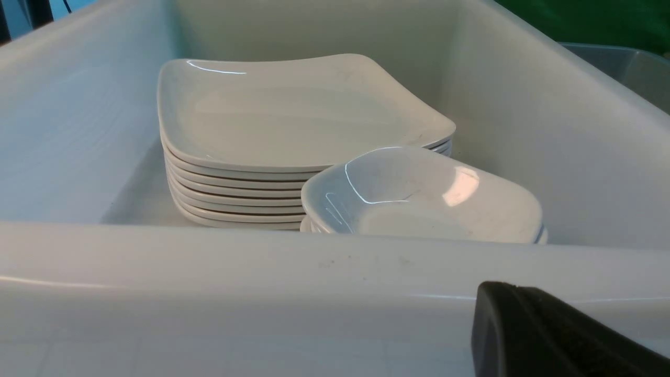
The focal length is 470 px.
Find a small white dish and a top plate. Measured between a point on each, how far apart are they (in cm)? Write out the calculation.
Small white dish: at (403, 191), depth ≈ 31.8 cm
Top plate: at (273, 117), depth ≈ 44.8 cm
Gap in the image plane ≈ 12.7 cm
Depth gap = 44.8 - 31.8 = 13.0 cm
Distance = √(gap in the image plane² + depth gap²) = √(12.7² + 13.0²) = 18.2 cm
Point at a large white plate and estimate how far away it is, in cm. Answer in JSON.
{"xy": [245, 210], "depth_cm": 35.0}
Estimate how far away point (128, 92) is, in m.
0.441
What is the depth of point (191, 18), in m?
0.555
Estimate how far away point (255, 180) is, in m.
0.340
